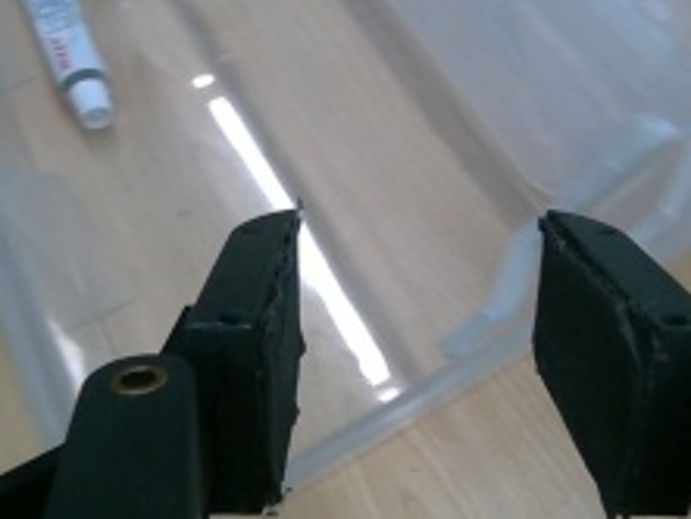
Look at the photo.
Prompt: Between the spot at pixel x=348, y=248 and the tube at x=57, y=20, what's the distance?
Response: They're about 16.4 centimeters apart.

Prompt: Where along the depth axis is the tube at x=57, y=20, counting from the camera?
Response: Depth: 29.4 centimeters.

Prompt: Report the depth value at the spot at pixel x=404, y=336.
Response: Roughly 25.9 centimeters from the viewpoint.

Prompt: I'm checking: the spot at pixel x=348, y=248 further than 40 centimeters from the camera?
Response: no

